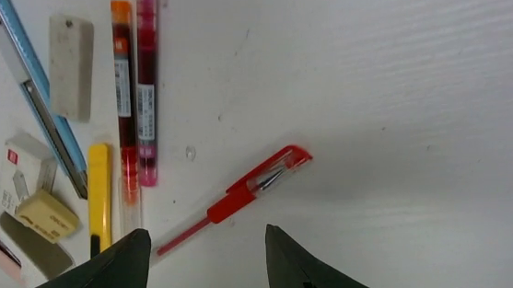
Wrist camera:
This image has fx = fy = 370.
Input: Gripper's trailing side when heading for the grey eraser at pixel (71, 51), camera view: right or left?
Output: right
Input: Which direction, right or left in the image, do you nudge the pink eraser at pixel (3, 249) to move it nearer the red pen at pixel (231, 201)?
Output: right
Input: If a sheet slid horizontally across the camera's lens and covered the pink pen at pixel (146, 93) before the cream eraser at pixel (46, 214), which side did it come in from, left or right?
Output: right
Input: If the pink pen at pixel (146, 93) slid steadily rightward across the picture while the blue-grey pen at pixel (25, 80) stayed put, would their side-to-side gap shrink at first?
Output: no
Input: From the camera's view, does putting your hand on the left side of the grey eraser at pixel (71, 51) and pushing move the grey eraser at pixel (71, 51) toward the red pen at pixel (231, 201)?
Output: yes
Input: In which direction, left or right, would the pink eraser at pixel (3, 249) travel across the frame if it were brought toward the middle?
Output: right
